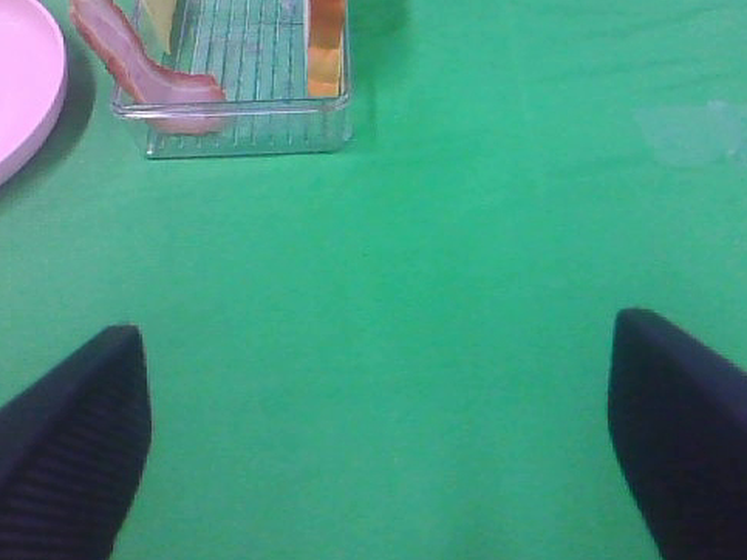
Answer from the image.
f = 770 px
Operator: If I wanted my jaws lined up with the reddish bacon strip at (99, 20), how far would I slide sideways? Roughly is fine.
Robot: 5 inches to the left
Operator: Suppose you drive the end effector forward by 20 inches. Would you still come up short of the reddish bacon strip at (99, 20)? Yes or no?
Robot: no
